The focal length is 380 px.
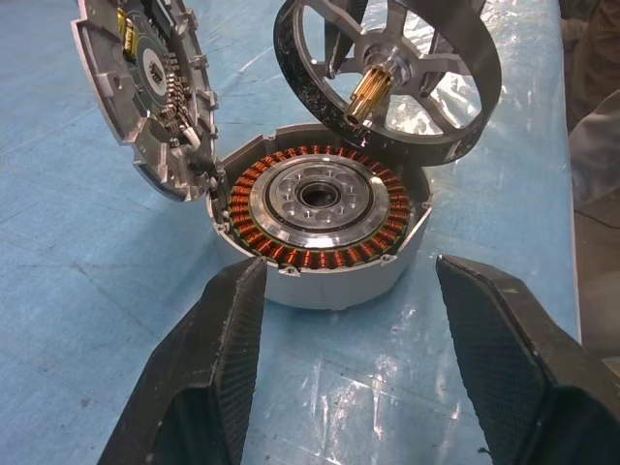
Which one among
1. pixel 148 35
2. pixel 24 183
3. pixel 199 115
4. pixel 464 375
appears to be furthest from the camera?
pixel 24 183

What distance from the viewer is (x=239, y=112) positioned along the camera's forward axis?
0.258 m

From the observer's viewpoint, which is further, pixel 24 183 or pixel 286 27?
pixel 24 183

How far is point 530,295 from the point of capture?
0.244 ft

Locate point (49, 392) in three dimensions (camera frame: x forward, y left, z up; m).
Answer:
(0.136, 0.094, -0.057)

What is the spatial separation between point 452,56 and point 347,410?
0.419 ft

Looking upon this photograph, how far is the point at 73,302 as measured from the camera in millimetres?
161

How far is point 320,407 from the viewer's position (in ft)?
0.426

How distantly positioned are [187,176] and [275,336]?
6.9cm

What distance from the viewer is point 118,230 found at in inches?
7.41

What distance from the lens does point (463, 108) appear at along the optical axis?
255 millimetres

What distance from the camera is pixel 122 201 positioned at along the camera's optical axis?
0.662 feet

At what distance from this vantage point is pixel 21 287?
0.167 meters

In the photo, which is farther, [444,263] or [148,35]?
[148,35]

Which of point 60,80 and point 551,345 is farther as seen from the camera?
point 60,80

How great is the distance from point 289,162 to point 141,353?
0.100 meters

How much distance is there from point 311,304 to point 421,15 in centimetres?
10.1

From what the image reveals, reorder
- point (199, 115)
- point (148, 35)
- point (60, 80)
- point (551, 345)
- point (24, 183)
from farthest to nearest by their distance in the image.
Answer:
point (60, 80) > point (24, 183) > point (199, 115) > point (148, 35) > point (551, 345)

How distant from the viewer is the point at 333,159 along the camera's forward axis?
17.6 cm

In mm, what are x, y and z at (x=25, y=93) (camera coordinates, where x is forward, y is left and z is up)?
(288, 219, 110)

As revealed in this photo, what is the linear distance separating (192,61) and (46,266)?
0.115 metres

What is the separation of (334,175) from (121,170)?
13.2 cm

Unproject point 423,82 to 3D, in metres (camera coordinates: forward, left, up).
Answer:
(0.145, -0.043, 0.059)
